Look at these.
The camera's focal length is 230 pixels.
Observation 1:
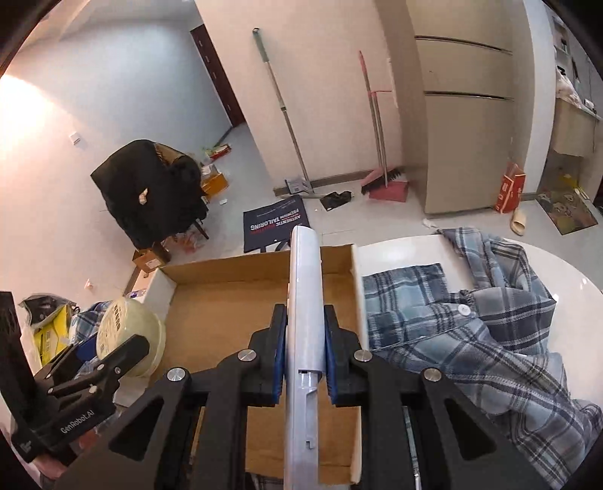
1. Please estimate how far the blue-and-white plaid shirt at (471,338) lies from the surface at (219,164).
about 288.6cm
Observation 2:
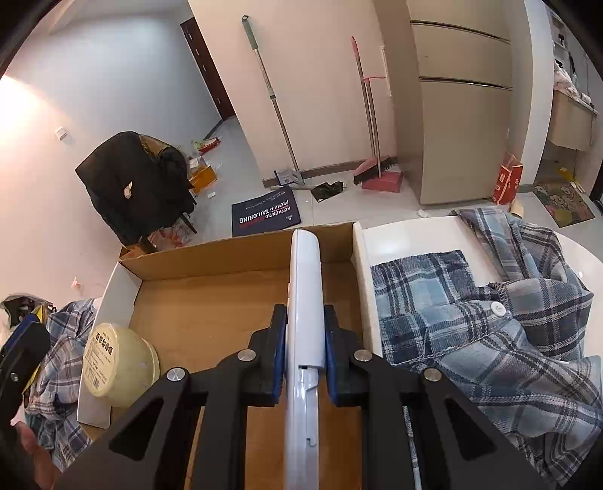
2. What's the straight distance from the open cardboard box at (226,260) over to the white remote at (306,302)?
about 9.5cm
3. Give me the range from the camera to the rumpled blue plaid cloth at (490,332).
about 9.6cm
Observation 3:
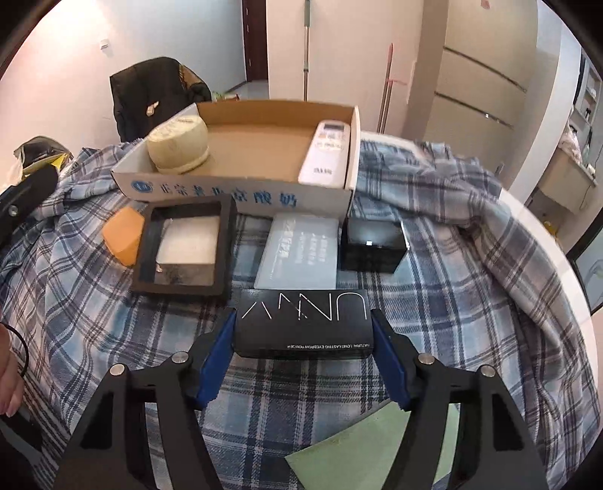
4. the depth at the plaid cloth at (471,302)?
about 13.8cm
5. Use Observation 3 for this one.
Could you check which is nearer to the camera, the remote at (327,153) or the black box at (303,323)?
the black box
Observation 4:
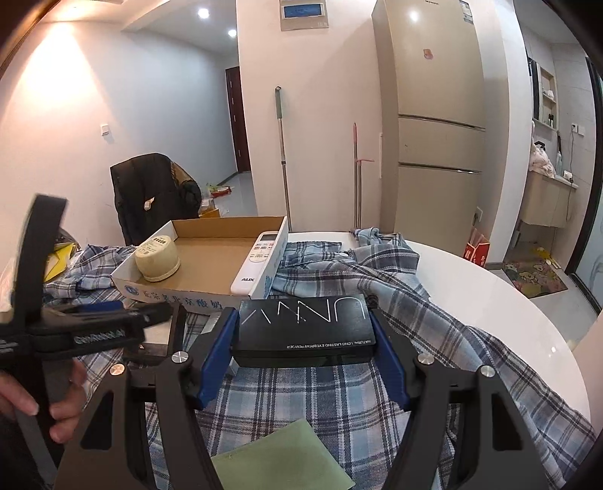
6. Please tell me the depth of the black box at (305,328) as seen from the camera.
about 10.4cm
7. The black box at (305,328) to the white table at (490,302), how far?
about 28.3cm
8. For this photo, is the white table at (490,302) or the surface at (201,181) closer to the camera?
the white table at (490,302)
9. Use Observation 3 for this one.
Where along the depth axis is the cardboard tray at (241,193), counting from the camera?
about 16.3cm
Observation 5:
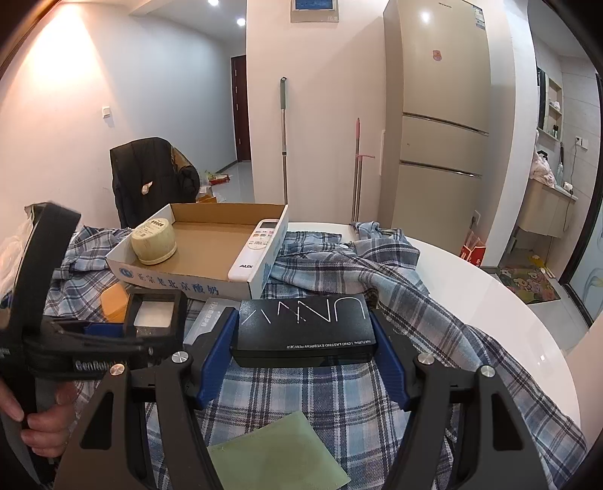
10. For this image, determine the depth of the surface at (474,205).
about 103.8cm
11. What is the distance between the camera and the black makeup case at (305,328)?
about 10.4cm
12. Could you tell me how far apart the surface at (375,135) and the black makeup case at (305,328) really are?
about 157.1cm
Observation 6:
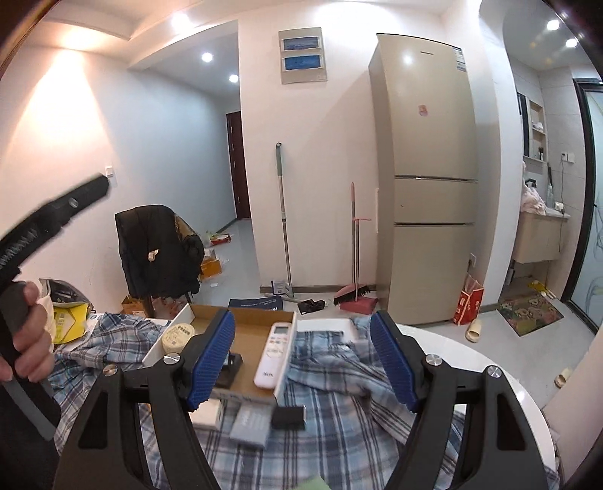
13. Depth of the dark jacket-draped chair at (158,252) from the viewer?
about 132.3cm
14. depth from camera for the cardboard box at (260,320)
about 43.2cm
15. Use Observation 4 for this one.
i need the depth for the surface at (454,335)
about 14.7cm
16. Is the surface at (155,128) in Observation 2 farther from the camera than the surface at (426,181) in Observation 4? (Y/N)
Y
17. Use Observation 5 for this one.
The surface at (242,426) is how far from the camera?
about 13.7cm
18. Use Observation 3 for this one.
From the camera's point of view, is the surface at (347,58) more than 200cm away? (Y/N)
N
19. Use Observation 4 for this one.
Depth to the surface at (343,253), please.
about 31.7cm
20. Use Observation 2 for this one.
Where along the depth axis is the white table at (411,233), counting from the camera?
about 18.3cm
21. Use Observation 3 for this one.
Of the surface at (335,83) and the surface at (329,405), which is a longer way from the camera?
the surface at (335,83)
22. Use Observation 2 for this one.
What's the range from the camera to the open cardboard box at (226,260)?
about 17.3cm
